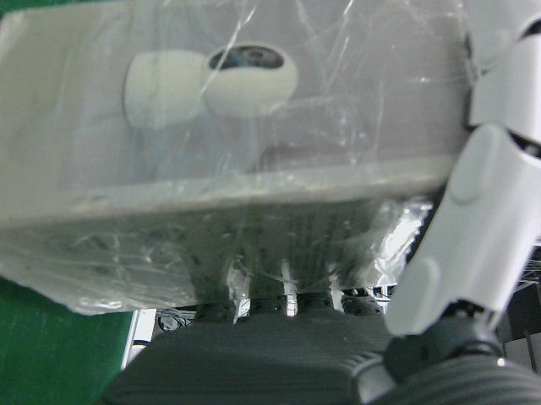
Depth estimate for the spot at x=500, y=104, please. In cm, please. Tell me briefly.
6.8 cm or so.
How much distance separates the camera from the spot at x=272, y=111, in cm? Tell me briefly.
It's about 8.3 cm away.
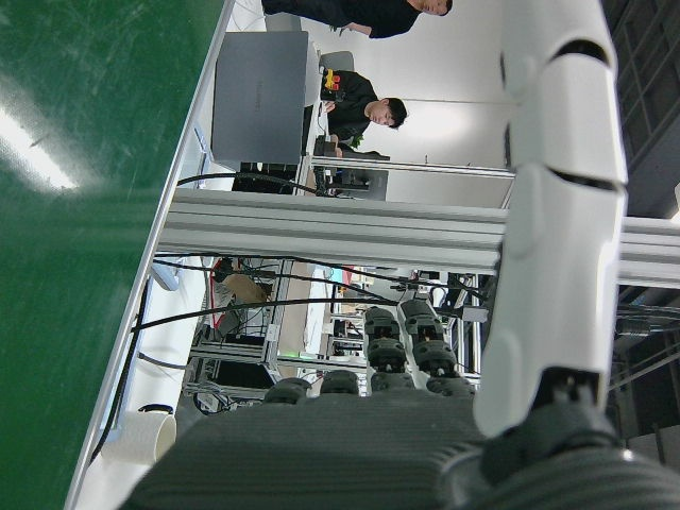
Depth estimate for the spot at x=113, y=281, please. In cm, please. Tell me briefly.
28.1 cm or so.
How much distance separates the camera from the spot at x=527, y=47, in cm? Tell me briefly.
It's about 8.3 cm away.
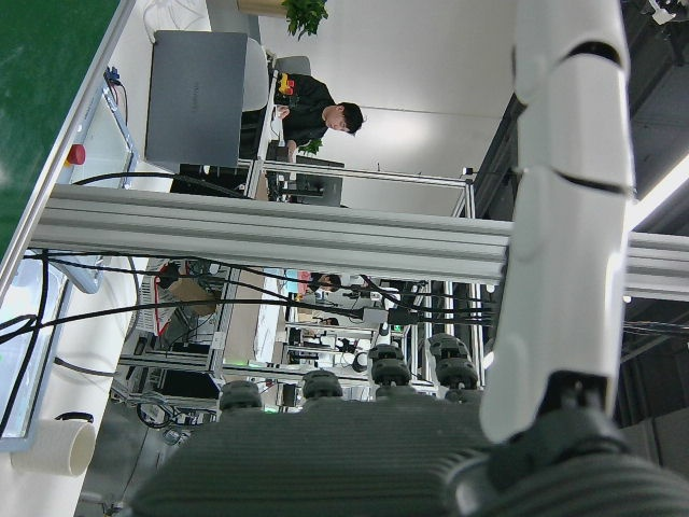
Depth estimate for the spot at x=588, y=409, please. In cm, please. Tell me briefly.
6.7 cm or so.
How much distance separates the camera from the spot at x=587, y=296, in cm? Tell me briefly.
It's about 6.9 cm away.
